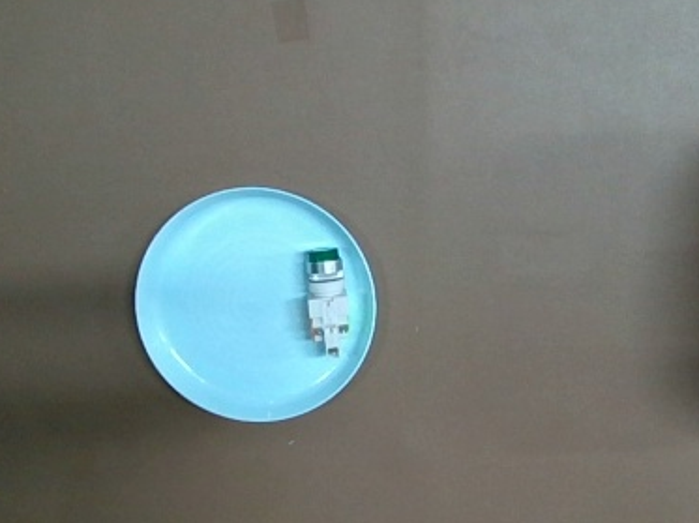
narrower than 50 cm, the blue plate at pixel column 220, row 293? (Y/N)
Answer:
Y.
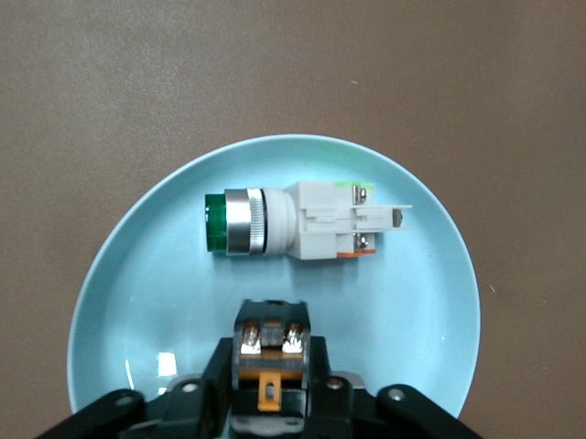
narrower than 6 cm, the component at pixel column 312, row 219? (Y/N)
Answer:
Y.
